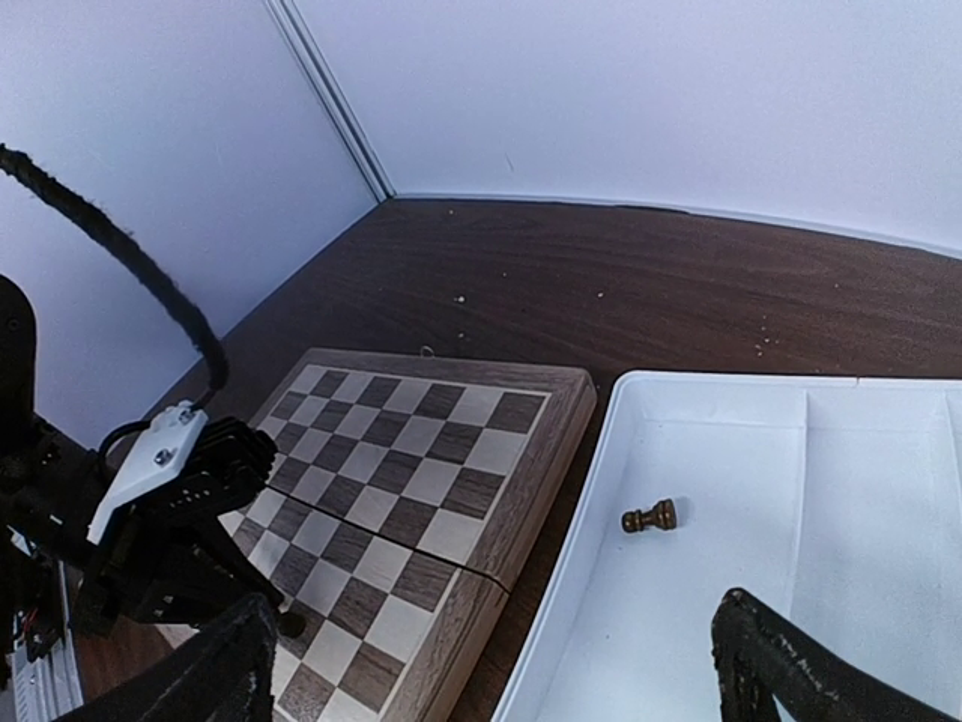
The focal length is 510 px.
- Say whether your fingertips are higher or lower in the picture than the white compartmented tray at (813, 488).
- lower
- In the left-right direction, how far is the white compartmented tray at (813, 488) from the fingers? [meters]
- 0.167 m right
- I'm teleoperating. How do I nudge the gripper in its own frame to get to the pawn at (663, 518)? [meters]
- 0.085 m right; 0.082 m down; 0.122 m forward
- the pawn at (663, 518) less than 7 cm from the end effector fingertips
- no
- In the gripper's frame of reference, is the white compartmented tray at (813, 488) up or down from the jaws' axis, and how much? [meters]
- 0.064 m down
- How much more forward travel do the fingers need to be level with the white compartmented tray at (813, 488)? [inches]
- 4.5 in
